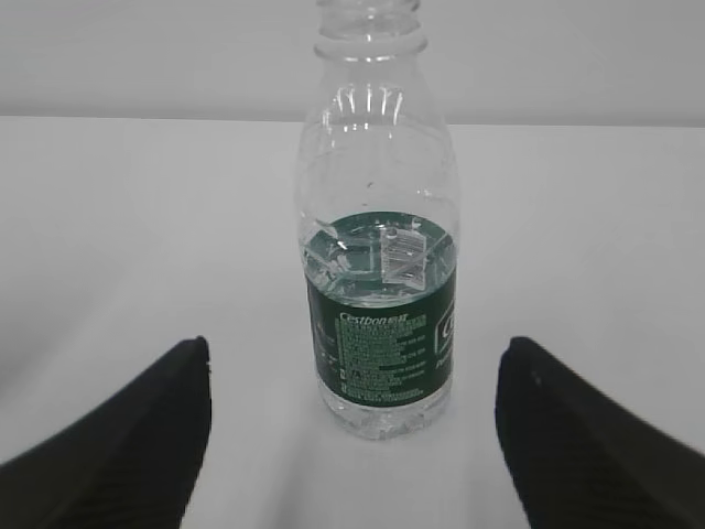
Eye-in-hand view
Please say if the bottle located at x=378, y=193 is on the left or right of the tool.
=> right
Does pointing the jaws straight at the bottle located at x=378, y=193 require an upward or a downward shift in the gripper camera image?
=> up
fingertips to the bottle located at x=378, y=193, forward component along the approach axis only?
=> 0.065m
